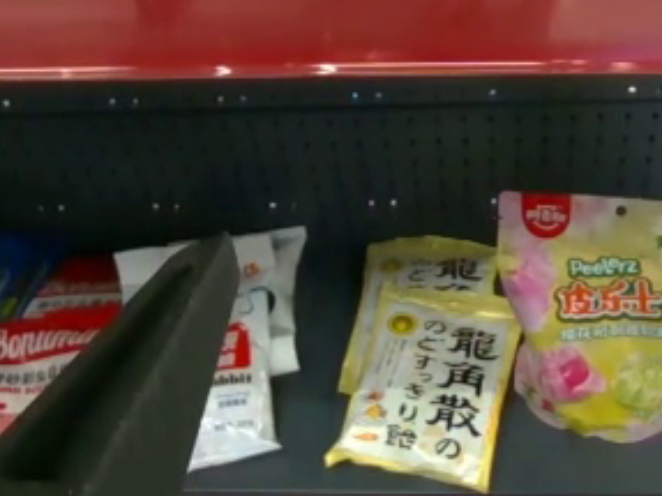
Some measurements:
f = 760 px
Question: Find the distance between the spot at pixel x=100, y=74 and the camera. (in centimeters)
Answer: Roughly 32.4 cm.

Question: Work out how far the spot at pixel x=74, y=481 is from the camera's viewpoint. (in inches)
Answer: Around 3.3 in.

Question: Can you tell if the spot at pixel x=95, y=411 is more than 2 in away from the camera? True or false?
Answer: true

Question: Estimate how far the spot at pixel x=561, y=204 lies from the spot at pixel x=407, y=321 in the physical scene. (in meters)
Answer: Roughly 0.216 m in a straight line.

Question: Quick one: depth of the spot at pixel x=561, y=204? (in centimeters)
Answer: The spot at pixel x=561, y=204 sits about 50.7 cm away.

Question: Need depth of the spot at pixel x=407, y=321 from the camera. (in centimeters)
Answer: Somewhere near 67.8 cm.

